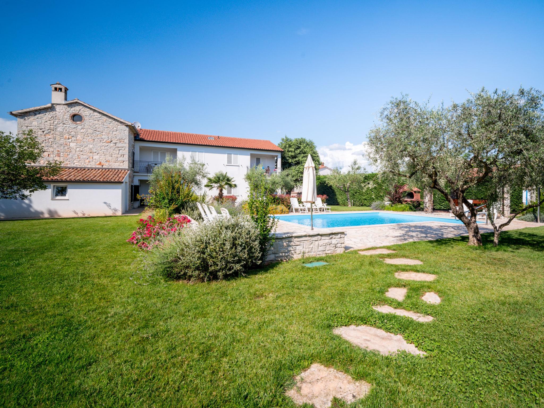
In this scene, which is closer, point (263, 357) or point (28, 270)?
point (263, 357)

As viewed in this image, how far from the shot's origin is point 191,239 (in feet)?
15.7

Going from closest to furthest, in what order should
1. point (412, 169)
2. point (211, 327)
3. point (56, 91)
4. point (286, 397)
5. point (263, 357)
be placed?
1. point (286, 397)
2. point (263, 357)
3. point (211, 327)
4. point (412, 169)
5. point (56, 91)

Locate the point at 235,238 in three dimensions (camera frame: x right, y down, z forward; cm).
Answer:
(-74, 69, 507)

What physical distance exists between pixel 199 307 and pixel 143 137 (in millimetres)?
25733

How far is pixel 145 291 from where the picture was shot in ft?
13.6

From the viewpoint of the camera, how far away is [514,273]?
518 cm

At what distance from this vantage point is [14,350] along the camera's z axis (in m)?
2.53

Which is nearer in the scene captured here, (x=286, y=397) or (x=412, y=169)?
(x=286, y=397)

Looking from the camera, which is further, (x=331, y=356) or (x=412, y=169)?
(x=412, y=169)

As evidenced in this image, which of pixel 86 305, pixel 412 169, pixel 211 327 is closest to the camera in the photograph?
pixel 211 327

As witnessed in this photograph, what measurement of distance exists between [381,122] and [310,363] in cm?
800

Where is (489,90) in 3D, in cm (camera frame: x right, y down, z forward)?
(583, -305, 672)

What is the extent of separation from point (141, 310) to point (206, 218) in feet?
8.81

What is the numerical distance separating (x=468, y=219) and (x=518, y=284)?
4.64 meters

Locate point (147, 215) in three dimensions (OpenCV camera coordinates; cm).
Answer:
(-654, 62, 1315)

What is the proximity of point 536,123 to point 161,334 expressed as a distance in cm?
942

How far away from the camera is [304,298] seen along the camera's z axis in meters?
3.94

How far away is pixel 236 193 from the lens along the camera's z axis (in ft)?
87.1

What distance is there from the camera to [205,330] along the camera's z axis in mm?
2980

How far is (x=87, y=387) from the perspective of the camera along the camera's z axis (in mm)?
2059

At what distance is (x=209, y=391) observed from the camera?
2.06 m

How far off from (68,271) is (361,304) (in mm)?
5638
